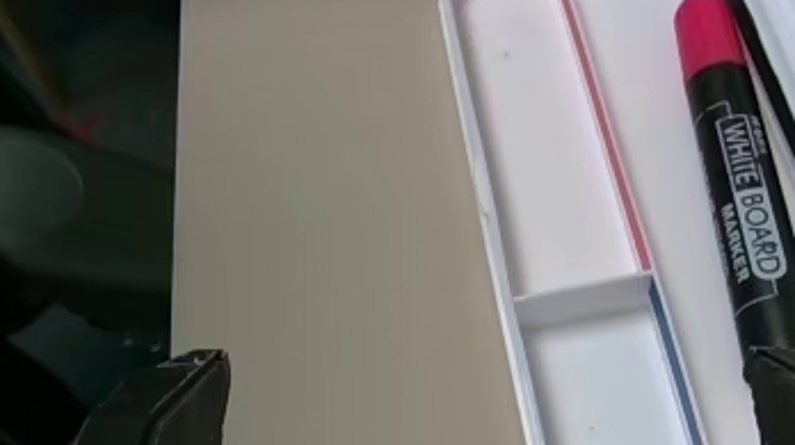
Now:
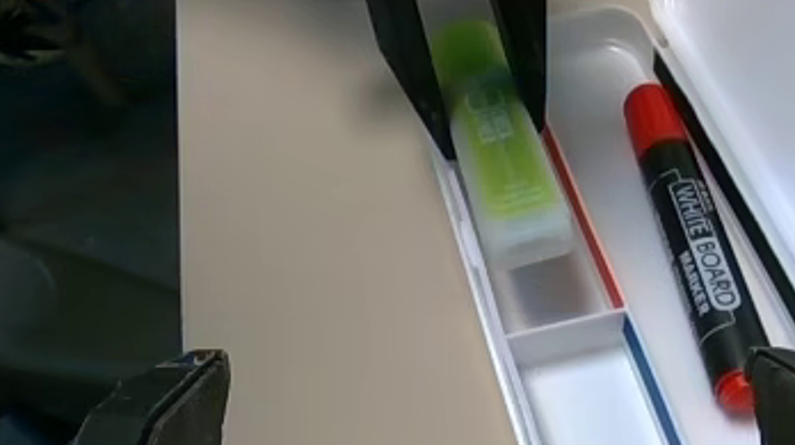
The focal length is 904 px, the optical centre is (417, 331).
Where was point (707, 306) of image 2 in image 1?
[746, 273]
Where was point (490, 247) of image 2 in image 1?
[504, 188]
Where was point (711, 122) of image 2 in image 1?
[775, 42]
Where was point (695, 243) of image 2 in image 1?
[740, 194]
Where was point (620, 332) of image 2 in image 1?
[645, 295]
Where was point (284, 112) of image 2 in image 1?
[293, 19]
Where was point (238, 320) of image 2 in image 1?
[231, 263]
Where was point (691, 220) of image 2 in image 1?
[738, 165]
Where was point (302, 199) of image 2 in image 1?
[307, 123]
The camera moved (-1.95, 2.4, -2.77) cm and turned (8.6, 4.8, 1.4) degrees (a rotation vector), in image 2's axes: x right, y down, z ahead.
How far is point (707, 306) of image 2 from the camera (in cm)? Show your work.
Match in image 1: (746, 273)
Lens distortion: small
Corrected for the turn = (746, 273) rotated by (-8.6, -4.8, -1.4) degrees = (663, 402)
Parallax in y = 402 - 306 = 96 px
Pixels from centre = 402 - 331 = 71 px
Depth = (focal length · move down - pixels from centre · move ahead) / parallax = (904 · 2.4 - 71 · (-2.77)) / 96 = (2169.6 - (-196.67)) / 96 = 2366.27 / 96 = 24.6 cm
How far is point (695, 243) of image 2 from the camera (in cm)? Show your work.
Match in image 1: (740, 194)
Lens distortion: small
Corrected for the turn = (740, 194) rotated by (-8.6, -4.8, -1.4) degrees = (652, 326)
Parallax in y = 326 - 243 = 83 px
Pixels from centre = 326 - 331 = -5 px
Depth = (focal length · move down - pixels from centre · move ahead) / parallax = (904 · 2.4 - (-5) · (-2.77)) / 83 = (2169.6 - 13.85) / 83 = 2155.75 / 83 = 26.0 cm
